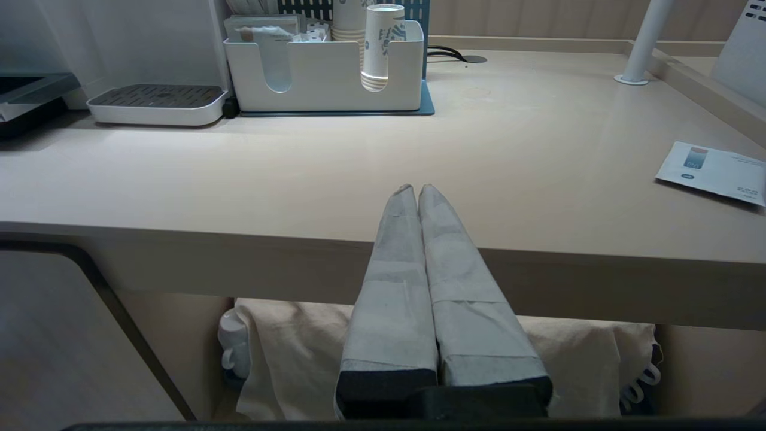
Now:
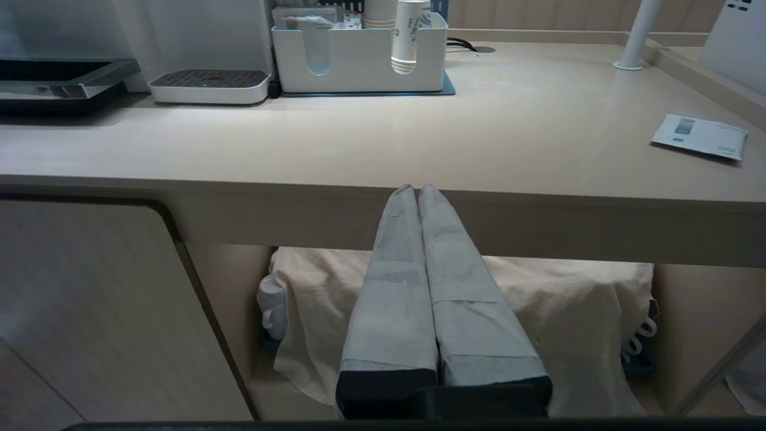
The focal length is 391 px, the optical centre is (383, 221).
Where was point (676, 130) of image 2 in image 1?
[685, 163]
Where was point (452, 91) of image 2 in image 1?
[431, 110]
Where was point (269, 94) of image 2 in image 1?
[224, 114]
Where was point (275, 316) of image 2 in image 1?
[237, 355]
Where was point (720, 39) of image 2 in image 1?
[737, 53]
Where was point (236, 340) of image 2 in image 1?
[191, 384]
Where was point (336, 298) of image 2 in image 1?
[304, 336]
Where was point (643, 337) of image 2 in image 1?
[645, 384]
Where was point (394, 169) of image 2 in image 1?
[347, 213]
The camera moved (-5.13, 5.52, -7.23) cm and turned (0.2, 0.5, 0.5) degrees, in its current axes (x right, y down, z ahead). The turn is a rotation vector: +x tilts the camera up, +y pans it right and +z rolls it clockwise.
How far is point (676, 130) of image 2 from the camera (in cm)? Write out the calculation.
Match in image 1: (685, 163)
Lens distortion: small
Without the rotation = (685, 163) rotated by (-0.2, -0.5, -0.5) degrees = (679, 162)
Disparity in y = 162 - 130 = 32 px
Pixels from centre = 162 - 221 = -59 px
Depth = (focal length × move down - pixels from centre × move ahead) / disparity = (391 × 5.52 - (-59) × (-7.23)) / 32 = (2158.32 - 426.57) / 32 = 1731.75 / 32 = 54.1 cm
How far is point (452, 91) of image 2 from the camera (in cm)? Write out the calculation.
Match in image 1: (431, 110)
Lens distortion: small
Without the rotation = (431, 110) rotated by (-0.2, -0.5, -0.5) degrees = (427, 111)
Disparity in x = 427 - 452 = -25 px
Pixels from centre = 427 - 383 = 44 px
Depth = (focal length × move right - pixels from centre × move ahead) / disparity = (391 × (-5.13) - 44 × (-7.23)) / (-25) = (-2005.83 - (-318.12)) / (-25) = -1687.71 / (-25) = 67.5 cm
